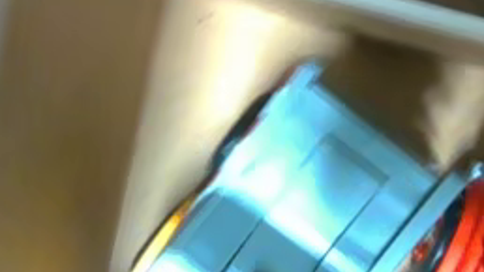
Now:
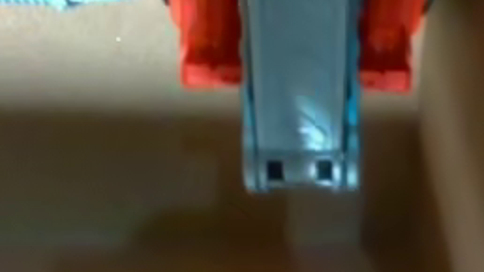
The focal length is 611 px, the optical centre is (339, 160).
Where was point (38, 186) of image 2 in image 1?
out of view
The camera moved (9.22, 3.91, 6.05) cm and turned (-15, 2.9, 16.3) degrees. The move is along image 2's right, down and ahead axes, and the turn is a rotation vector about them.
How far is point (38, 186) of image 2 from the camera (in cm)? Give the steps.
Same point in image 1: out of view, so can't triangulate
Estimated depth ~ 18.2 cm
